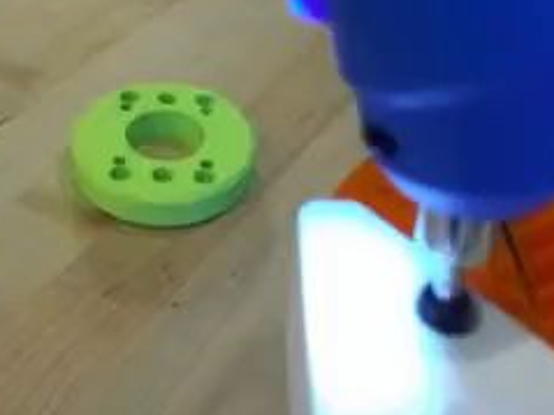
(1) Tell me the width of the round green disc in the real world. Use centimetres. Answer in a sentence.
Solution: The round green disc is roughly 8.5cm across.
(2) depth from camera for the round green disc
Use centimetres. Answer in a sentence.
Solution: The picture puts the round green disc at a depth of 42.6cm.
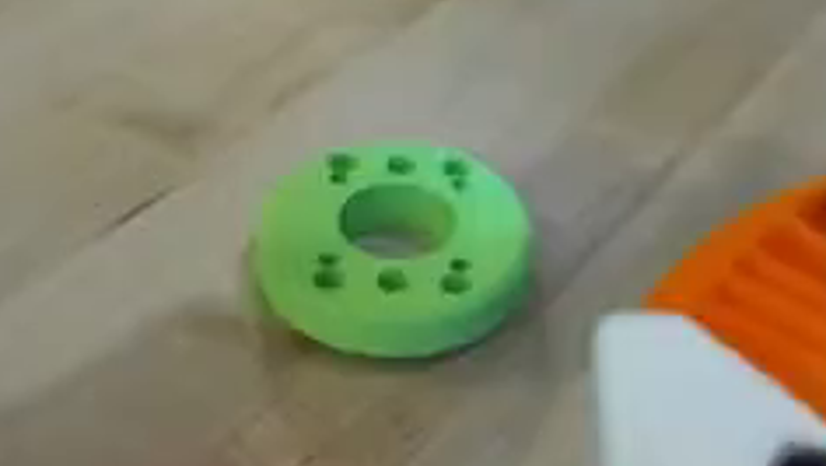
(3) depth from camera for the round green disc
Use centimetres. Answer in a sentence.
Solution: The picture puts the round green disc at a depth of 42.9cm.
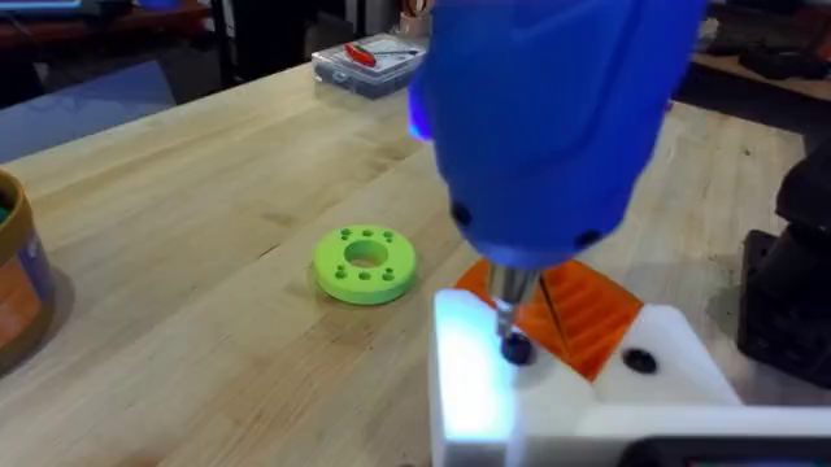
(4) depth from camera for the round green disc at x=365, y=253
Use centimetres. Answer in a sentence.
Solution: The picture puts the round green disc at x=365, y=253 at a depth of 42.8cm.
